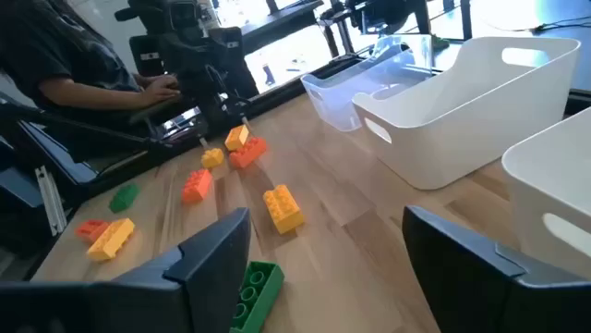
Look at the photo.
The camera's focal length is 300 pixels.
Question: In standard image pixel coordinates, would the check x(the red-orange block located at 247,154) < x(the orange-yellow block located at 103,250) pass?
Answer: no

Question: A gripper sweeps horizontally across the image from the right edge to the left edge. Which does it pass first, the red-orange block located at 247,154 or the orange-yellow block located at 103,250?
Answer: the red-orange block

